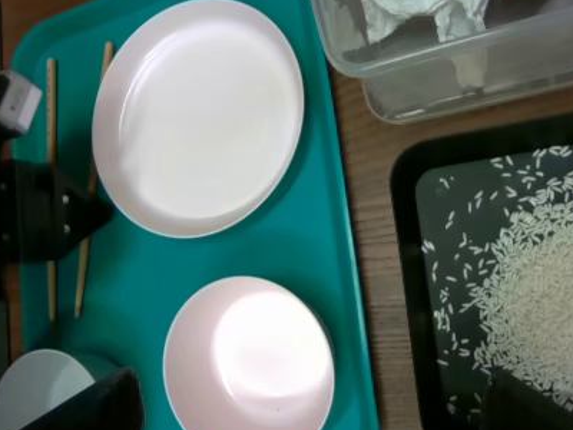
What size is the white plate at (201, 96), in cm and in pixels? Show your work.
Actual span ≈ 18.3 cm
Opposite edges: (198, 0), (198, 235)
Span in pixels = 235 - 0 = 235 px
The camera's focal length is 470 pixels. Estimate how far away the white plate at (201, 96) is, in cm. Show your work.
Distance from the camera = focal length × actual span / span in pixels = 470 × 18.3 / 235 = 36.6 cm
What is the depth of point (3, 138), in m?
0.310
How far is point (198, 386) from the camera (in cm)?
33.7
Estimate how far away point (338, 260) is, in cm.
32.7
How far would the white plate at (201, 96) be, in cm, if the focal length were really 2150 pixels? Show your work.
Distance from the camera = focal length × actual span / span in pixels = 2150 × 18.3 / 235 = 167.4 cm
